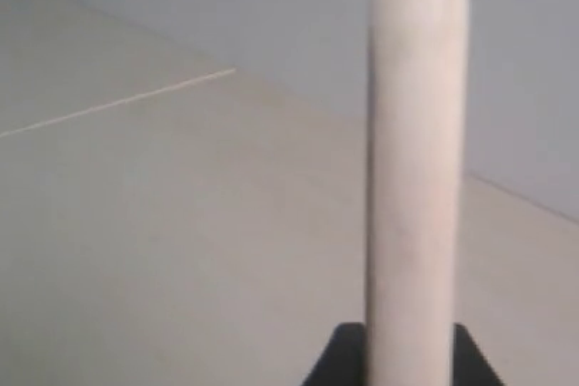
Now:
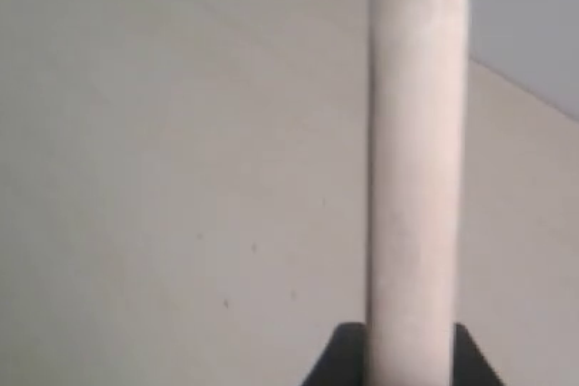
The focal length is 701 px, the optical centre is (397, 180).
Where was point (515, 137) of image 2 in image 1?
out of view
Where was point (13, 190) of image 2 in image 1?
[173, 378]
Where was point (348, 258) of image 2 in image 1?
out of view
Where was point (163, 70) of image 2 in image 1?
[318, 267]
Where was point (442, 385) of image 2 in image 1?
moved
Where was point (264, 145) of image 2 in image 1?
hidden
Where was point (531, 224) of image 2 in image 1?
out of view
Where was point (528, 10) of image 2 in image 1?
out of view
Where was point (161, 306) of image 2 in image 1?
out of view
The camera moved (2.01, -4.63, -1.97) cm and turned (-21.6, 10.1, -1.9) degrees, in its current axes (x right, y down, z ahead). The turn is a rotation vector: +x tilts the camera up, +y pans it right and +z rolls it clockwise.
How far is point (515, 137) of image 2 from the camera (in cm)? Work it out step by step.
In image 1: out of view, so can't triangulate
Depth by eye ≈ 46.0 cm
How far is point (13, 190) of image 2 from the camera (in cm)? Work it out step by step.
In image 1: (173, 378)
Lens distortion: small
Without the rotation = (173, 378) rotated by (21.6, -10.1, 1.9) degrees = (34, 102)
Shift in y = 102 − 190 = -88 px
Pixels from centre = 102 − 180 = -78 px
Depth = (focal length × move down − pixels from centre × move ahead) / shift = (701 × (-4.63) − (-78) × (-1.97)) / (-88) = (-3245.63 − 153.66) / (-88) = -3399.29 / (-88) = 38.6 cm
